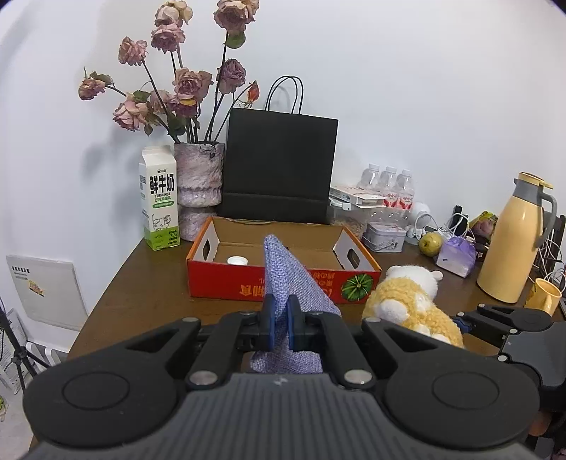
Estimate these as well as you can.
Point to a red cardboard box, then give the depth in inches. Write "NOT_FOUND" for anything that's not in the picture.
(226, 283), 16.3 inches
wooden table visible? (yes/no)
Yes.
